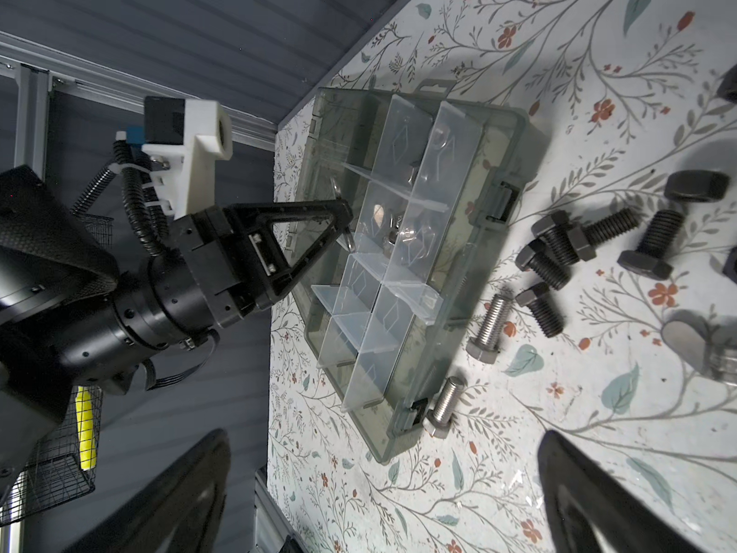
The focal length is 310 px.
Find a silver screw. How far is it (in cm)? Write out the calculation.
Pixel: (482, 348)
Endpoints: (477, 359), (508, 298)
Span in the image = √((508 - 477)² + (359 - 298)²) = 68 px
Physical span ≈ 5.0 cm
Depth = focal length × physical span / span in the image = 310 × 5.0 / 68 = 22.8 cm
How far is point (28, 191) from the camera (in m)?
0.16
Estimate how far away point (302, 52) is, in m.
0.50
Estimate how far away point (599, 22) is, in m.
0.20
